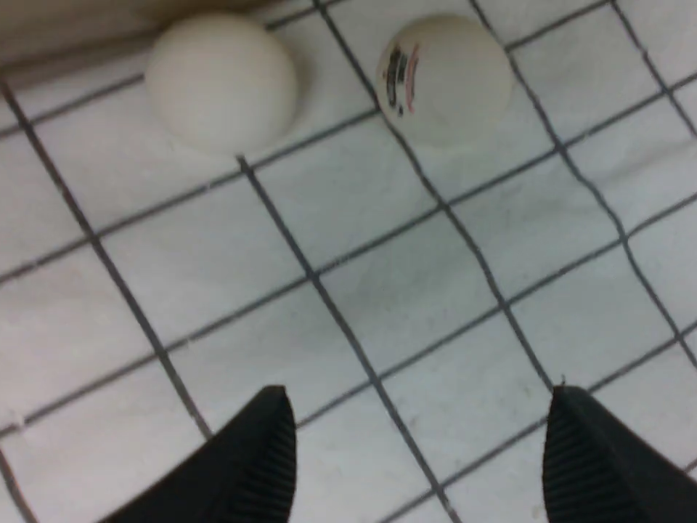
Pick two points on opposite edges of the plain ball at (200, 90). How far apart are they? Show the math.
True size ≈ 4.1 cm
Edges: (148, 107), (293, 62)
Size in the image = √((293 - 148)² + (107 - 62)²) = 152 px
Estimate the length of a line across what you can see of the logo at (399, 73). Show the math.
True size ≈ 1.6 cm
Edges: (396, 108), (402, 50)
Size in the image = √((402 - 396)² + (108 - 50)²) = 58 px
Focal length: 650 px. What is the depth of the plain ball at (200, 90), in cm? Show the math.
Distance from the camera = focal length × true size / size in the image = 650 × 4.1 / 152 = 17.5 cm
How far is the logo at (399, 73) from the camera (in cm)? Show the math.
Distance from the camera = focal length × true size / size in the image = 650 × 1.6 / 58 = 17.9 cm
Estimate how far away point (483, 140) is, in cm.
21.7
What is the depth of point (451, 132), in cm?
18.8
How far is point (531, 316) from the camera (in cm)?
21.1
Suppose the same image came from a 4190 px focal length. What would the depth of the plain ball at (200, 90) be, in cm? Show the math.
Distance from the camera = focal length × true size / size in the image = 4190 × 4.1 / 152 = 113.0 cm
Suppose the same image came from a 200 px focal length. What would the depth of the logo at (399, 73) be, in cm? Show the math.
Distance from the camera = focal length × true size / size in the image = 200 × 1.6 / 58 = 5.5 cm
